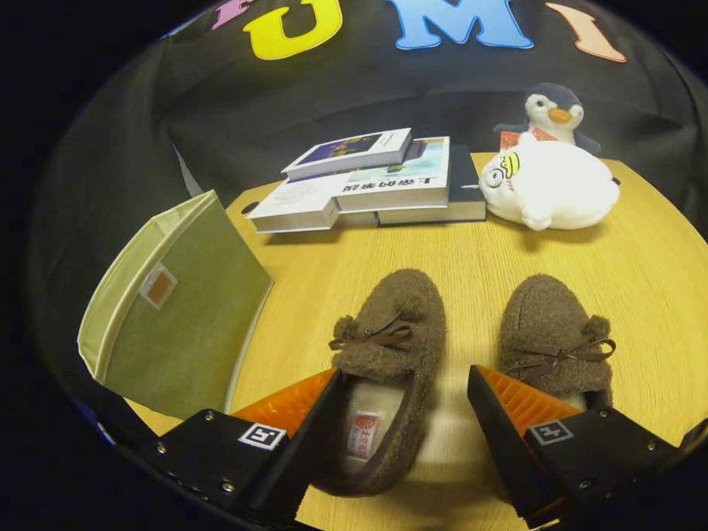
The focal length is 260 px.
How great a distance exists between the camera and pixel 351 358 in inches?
5.95

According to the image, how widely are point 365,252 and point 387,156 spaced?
190mm

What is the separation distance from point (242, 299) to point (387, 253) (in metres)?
0.21

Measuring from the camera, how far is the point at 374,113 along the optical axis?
574 millimetres

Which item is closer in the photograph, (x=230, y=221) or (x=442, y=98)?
(x=230, y=221)

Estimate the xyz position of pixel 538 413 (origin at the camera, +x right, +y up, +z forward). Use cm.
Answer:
(7.3, -7.2, 6.9)

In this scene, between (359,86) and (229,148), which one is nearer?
(359,86)

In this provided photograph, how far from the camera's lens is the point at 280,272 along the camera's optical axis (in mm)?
391

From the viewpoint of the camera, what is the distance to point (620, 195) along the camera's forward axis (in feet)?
0.83

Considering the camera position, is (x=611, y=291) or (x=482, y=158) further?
(x=482, y=158)

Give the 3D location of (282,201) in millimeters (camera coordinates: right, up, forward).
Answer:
(-124, 122, 414)

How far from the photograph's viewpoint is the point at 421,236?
0.34 metres

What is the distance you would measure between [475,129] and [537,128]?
1.000 ft

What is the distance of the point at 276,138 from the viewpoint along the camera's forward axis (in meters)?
0.69

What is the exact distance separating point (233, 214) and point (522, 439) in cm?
76.6

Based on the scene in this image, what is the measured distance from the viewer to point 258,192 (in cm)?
73.7

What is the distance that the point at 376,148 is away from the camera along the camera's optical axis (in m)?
0.41

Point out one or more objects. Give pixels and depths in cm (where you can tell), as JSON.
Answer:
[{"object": "penguin toy", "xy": [552, 113], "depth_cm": 23.7}, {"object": "white plush seal", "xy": [549, 184], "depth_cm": 22.6}, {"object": "green fabric storage box", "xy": [176, 310]}]
